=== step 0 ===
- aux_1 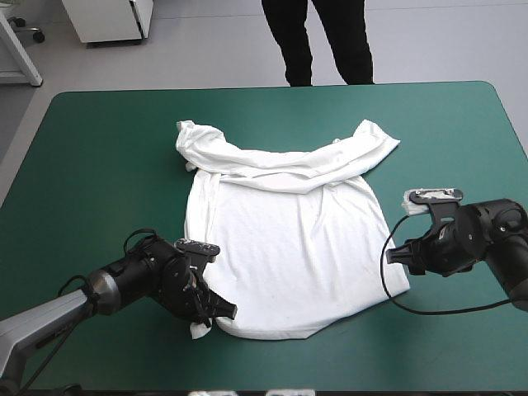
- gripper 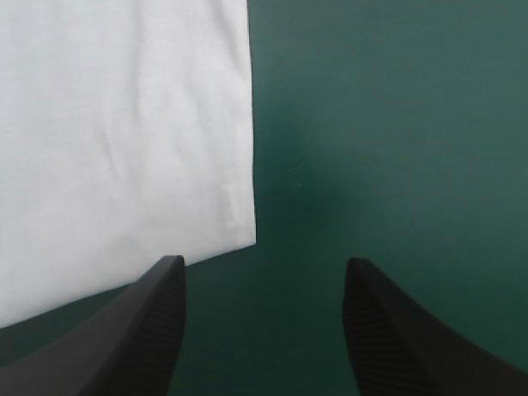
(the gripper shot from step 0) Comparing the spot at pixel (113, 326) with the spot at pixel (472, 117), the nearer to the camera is the spot at pixel (113, 326).
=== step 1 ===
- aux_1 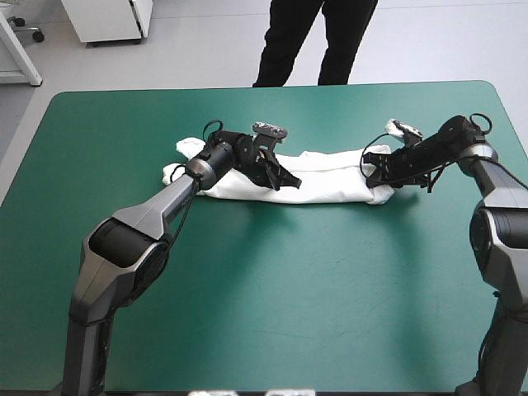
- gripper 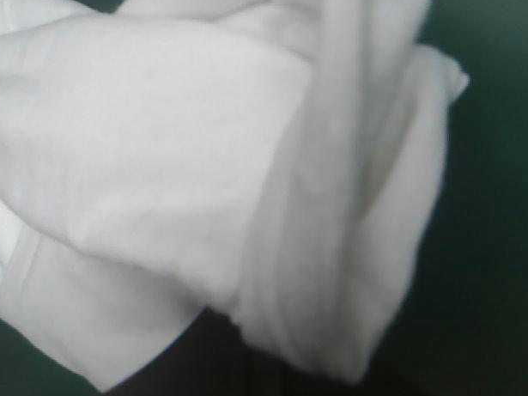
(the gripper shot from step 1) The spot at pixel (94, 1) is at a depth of 152 mm.
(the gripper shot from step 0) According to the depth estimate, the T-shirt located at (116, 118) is 202 mm from the camera.
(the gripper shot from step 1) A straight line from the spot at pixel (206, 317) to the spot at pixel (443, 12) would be 82 mm long.
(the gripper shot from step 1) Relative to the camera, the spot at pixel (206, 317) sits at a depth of 87 mm.
